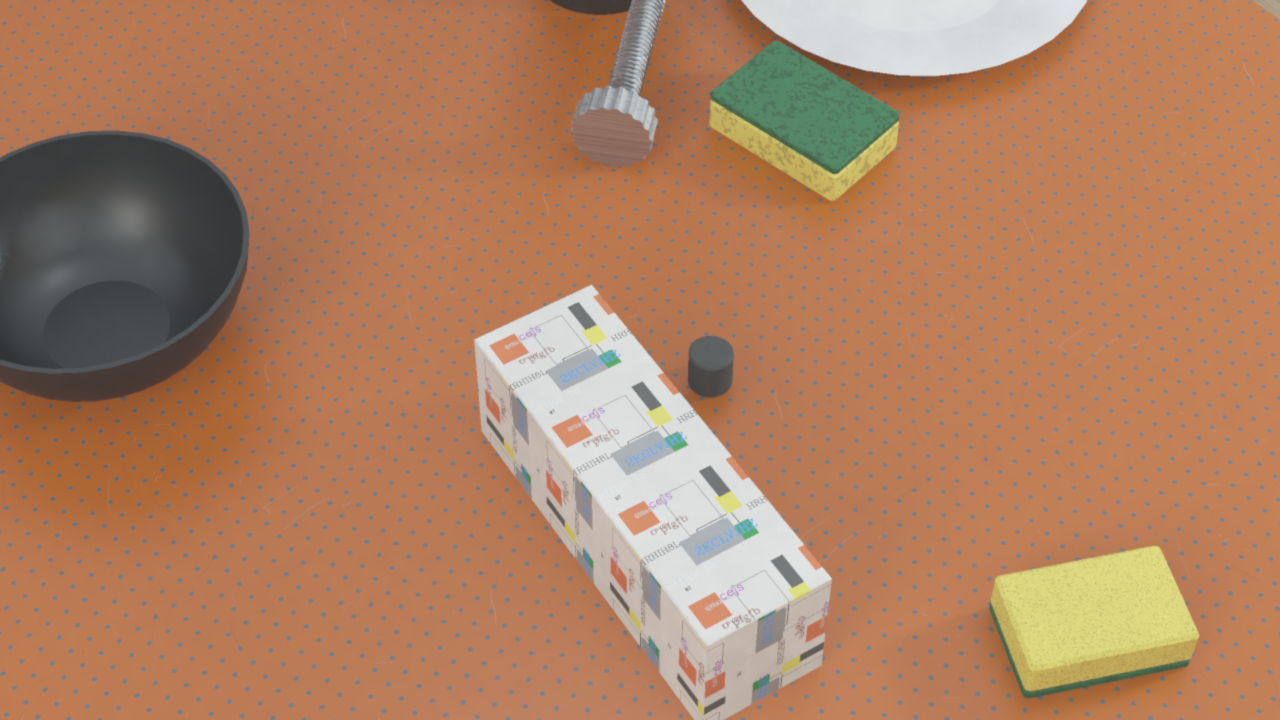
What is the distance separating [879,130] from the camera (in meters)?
1.316

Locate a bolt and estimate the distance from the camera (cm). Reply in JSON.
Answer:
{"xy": [620, 106], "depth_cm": 130.2}

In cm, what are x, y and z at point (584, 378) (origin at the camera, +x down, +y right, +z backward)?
(0.9, -2.7, -113.8)

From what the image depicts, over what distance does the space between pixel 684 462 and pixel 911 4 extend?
0.439 meters

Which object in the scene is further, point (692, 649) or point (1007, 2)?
point (1007, 2)

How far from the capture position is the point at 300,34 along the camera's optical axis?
1407 millimetres

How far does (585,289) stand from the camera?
1175mm

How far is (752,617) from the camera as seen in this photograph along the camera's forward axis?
1.049 m

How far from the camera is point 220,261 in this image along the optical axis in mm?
1251

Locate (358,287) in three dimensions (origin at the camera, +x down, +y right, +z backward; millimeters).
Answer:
(-40, -156, -1277)

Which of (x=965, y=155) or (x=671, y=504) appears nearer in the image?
(x=671, y=504)

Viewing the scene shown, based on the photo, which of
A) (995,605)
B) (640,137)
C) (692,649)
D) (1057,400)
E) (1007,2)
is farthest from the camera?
(1007,2)

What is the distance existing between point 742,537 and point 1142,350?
0.297 meters

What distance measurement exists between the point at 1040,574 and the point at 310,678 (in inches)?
14.14

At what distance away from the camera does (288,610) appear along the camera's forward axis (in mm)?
1142

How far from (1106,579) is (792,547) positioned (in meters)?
0.165

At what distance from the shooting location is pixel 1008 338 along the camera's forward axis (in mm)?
1255

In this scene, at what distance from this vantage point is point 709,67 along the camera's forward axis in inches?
54.73

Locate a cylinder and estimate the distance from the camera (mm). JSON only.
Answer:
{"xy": [710, 366], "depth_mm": 1210}
